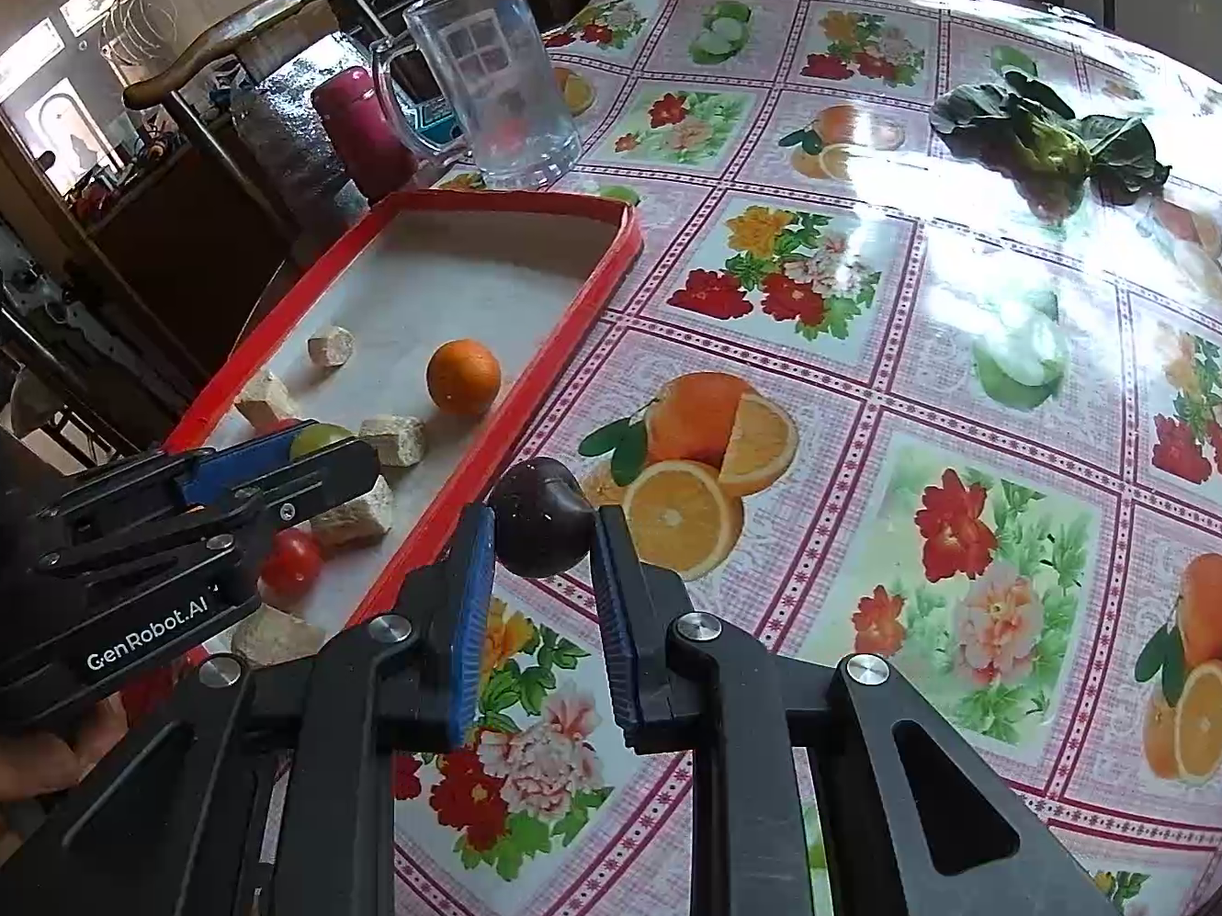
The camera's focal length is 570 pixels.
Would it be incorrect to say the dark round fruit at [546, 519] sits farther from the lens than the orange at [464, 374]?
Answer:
yes
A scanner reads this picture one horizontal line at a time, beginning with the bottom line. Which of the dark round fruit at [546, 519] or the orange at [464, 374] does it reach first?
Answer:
the dark round fruit
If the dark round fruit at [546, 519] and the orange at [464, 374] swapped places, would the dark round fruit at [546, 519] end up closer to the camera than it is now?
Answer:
no
